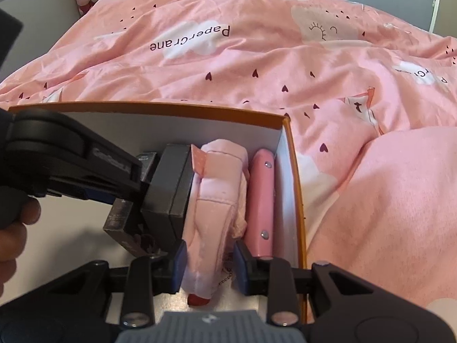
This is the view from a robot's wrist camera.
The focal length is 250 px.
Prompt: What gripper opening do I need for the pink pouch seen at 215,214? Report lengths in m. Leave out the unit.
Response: 0.043

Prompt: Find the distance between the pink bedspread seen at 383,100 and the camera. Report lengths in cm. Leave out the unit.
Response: 33.7

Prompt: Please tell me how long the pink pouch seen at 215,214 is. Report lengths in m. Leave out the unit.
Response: 0.128

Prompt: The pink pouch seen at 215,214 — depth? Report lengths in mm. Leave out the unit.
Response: 177

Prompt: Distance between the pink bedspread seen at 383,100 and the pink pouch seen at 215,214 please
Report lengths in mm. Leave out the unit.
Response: 366

